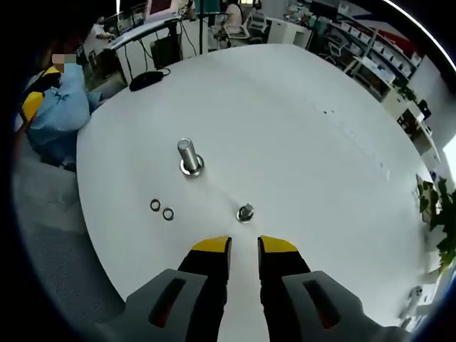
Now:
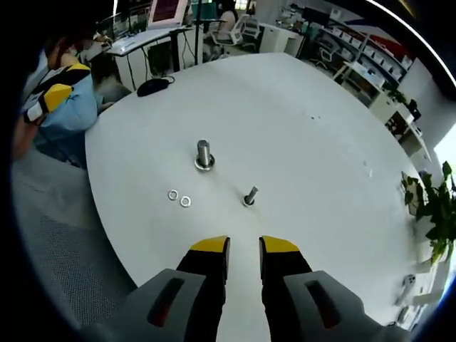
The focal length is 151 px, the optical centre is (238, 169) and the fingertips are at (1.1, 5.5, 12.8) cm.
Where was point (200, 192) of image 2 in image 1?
[186, 201]
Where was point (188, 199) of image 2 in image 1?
[172, 211]
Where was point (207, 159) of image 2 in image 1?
[194, 163]
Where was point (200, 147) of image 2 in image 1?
[181, 148]
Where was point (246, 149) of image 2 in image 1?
[245, 149]
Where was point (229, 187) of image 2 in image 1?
[221, 196]
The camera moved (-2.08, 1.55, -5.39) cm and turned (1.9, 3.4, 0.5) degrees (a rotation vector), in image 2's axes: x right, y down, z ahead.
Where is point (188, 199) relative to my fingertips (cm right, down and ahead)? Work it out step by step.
Match in image 1: (172, 211)
Lens distortion: too large to triangulate
Depth ≈ 24.2 cm
Right of the camera ≈ -8.6 cm
Down from the camera ≈ 5.1 cm
Offset = (right, down, depth) − fingertips = (-8.6, 5.1, 24.2) − (1.1, 5.5, 12.8) = (-9.7, -0.4, 11.4) cm
Would the fingertips close on that exact spot? no
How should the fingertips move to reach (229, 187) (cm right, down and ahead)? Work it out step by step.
Match in image 1: (221, 196)
Lens distortion: small
With the camera's turn undone = (221, 196) rotated by (-1.9, -3.4, -0.5) degrees = (212, 202)
Disparity in x = 212 − 229 = -17 px
Pixels from centre = 212 − 238 = -26 px
Depth = (focal length × move right − pixels from centre × move ahead) / disparity = (151 × (-2.08) − (-26) × (-5.39)) / (-17) = (-314.08 − 140.14) / (-17) = -454.22 / (-17) = 26.7 cm
Right of the camera = (x − centre x) × depth / focal length = (229 − 238) × 26.7 / 151 = -1.6 cm
Down from the camera = (y − centre y) × depth / focal length = (187 − 169) × 26.7 / 151 = 3.2 cm
Offset = (right, down, depth) − fingertips = (-1.6, 3.2, 26.7) − (1.1, 5.5, 12.8) = (-2.7, -2.3, 13.9) cm
Would the fingertips close on that exact spot? no
